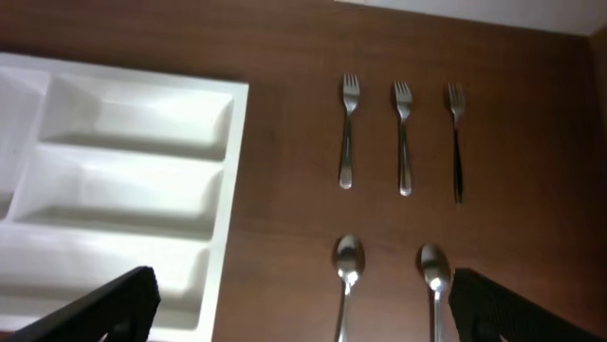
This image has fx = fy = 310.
[request] Please report the distance between the fingertips and the spoon near (348,252). (in centimetres)
[reply] Approx. 35.4 cm
